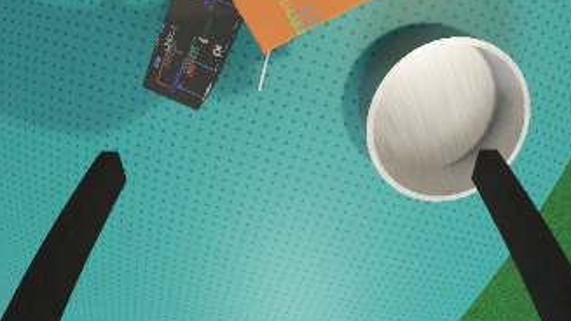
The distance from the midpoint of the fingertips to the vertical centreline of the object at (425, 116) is 12 centimetres.
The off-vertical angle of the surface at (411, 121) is 90°.
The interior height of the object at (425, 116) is 4 centimetres.
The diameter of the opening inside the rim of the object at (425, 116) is 11 centimetres.
